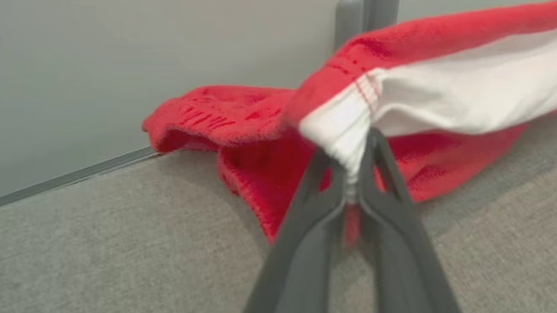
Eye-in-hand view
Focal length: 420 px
Has pixel (154, 244) got more than 4 inches of space between it and the camera?
yes
Find the depth of pixel (192, 235). Round it.
roughly 7 inches
I'm trying to tell which is farther from the camera, pixel (473, 261) or pixel (63, 248).
pixel (63, 248)
How far is pixel (77, 269) from me, looking through this camera? Round it.
roughly 7 inches
